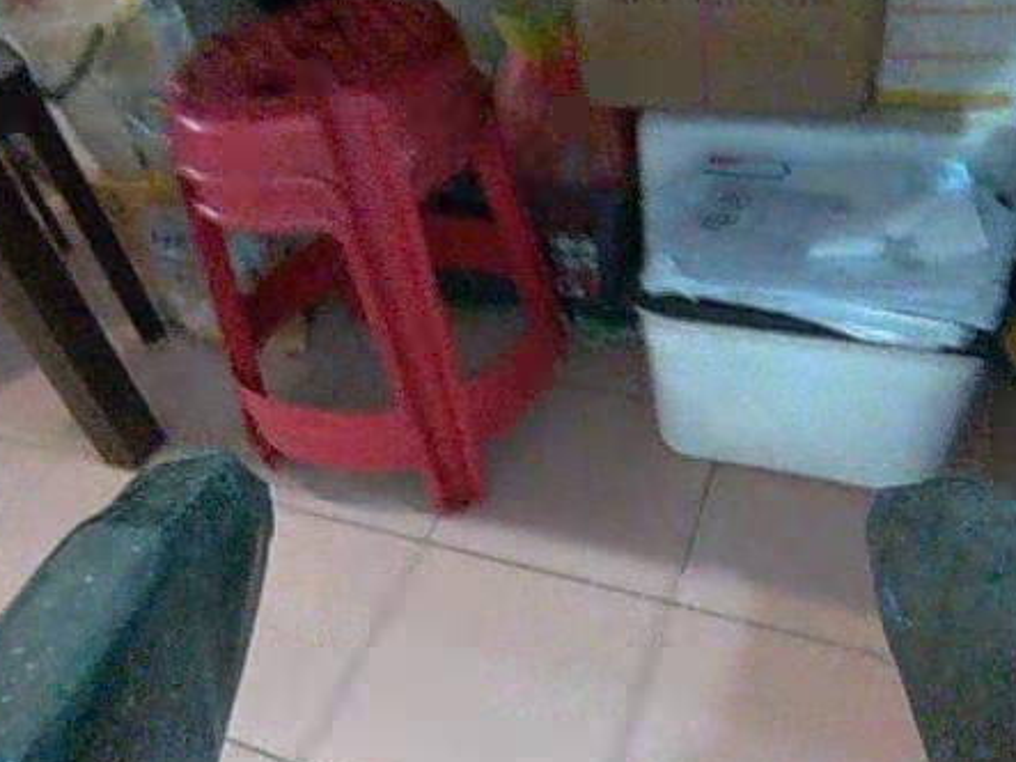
Across, is the red stool at x=324, y=118 bigger than 200 mm?
yes
distance from camera to the red stool at x=324, y=118? Tell me briefly.
That's 798 mm.
What is the maximum extent of the red stool at x=324, y=118? Tell me briefly.
Around 537 mm, longest side.
